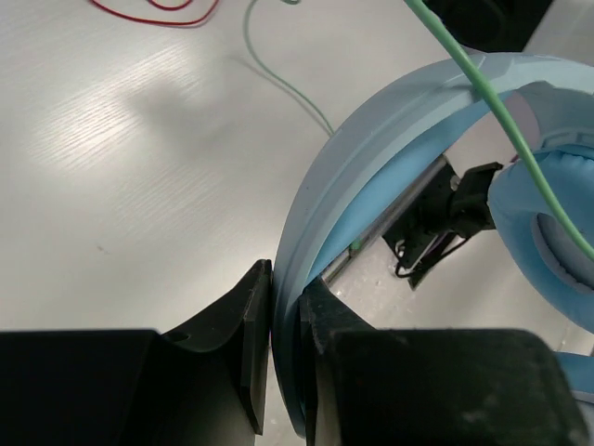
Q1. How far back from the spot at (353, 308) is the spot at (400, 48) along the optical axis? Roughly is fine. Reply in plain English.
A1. My estimate is 8 cm.

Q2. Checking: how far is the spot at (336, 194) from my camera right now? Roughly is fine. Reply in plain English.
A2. 11 cm, roughly.

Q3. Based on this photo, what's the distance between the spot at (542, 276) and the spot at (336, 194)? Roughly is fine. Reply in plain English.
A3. Straight line: 14 cm.

